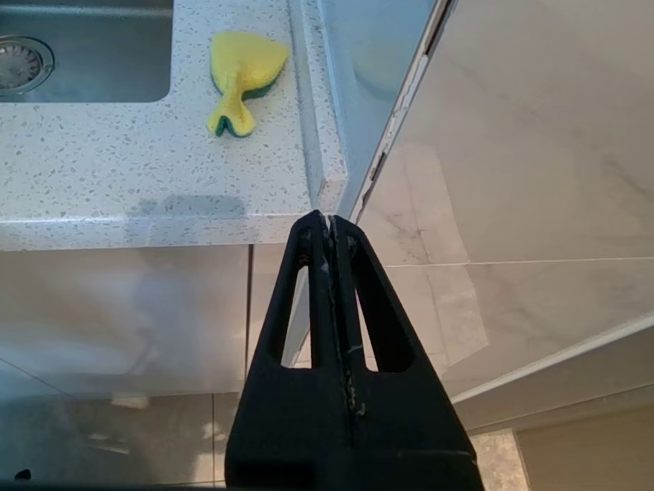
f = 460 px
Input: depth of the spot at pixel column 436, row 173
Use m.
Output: 0.252m
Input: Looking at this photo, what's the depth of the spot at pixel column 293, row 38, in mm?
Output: 377mm
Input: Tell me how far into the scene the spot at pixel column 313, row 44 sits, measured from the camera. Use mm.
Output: 331mm
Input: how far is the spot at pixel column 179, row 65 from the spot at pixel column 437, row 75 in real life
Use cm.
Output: 24.3cm
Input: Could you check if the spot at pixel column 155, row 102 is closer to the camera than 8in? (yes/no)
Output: no
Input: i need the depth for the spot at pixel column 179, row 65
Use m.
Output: 0.358m
